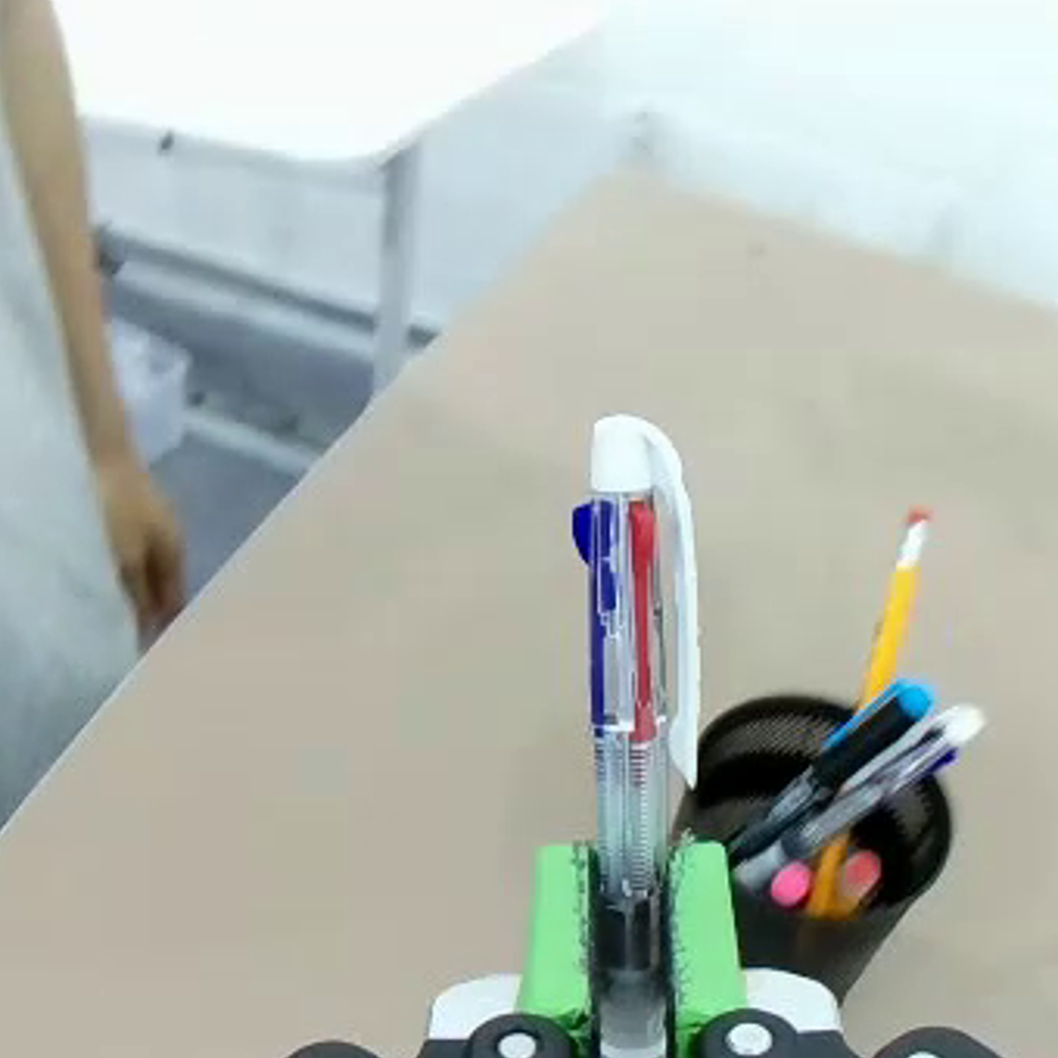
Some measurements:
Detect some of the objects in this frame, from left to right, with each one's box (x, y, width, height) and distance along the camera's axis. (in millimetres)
black mesh pen holder: [678, 694, 274, 305]; 352 mm
white pen: [790, 706, 196, 153]; 299 mm

